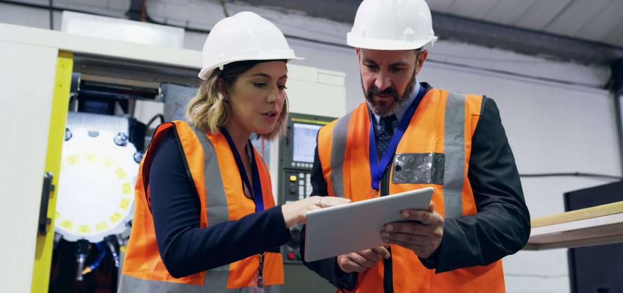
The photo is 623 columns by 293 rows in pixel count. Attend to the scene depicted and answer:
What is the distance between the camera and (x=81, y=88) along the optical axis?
2.28 metres

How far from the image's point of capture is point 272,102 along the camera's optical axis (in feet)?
4.71

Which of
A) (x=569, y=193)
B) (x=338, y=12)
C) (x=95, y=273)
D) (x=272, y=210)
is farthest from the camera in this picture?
(x=338, y=12)

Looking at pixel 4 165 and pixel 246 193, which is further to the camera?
pixel 4 165

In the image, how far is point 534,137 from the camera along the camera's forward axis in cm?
452

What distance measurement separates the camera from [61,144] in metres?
1.94

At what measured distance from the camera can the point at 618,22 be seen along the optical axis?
14.4 feet

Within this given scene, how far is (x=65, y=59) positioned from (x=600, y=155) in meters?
4.34

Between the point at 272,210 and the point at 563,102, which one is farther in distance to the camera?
the point at 563,102

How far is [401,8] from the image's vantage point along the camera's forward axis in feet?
4.79

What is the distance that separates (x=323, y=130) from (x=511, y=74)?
3.51m

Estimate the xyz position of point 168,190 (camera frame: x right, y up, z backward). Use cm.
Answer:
(-32, -10, -124)

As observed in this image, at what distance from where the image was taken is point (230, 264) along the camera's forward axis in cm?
132

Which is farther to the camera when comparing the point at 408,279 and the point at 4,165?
the point at 4,165

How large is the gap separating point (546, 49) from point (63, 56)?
379 centimetres

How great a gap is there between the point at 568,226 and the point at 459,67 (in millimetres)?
2659

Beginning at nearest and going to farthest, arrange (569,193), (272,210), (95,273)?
(272,210) < (95,273) < (569,193)

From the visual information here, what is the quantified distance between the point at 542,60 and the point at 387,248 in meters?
4.03

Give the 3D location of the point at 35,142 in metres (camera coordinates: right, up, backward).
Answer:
(-0.93, 0.01, -1.88)

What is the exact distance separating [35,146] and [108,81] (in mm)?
437

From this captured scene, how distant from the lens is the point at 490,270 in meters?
1.26

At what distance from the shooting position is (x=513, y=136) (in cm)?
444

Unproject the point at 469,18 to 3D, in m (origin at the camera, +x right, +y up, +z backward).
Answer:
(1.21, 0.98, -4.27)
